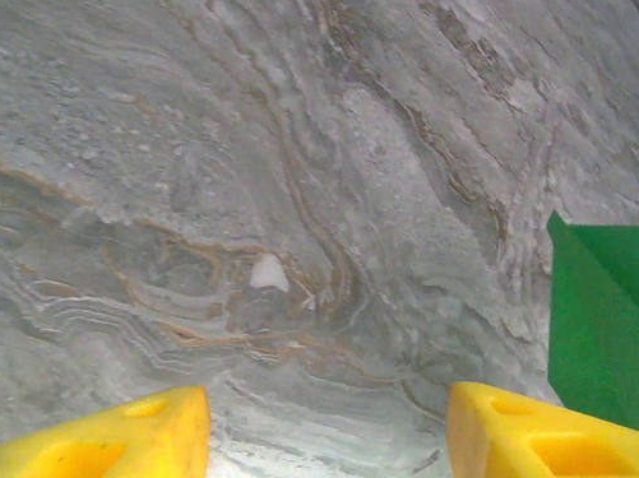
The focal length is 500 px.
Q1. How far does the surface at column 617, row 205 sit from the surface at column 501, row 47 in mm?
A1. 210 mm.

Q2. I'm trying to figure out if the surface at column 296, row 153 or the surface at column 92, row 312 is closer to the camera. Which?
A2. The surface at column 92, row 312.

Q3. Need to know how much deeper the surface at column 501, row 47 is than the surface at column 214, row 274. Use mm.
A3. 172 mm.

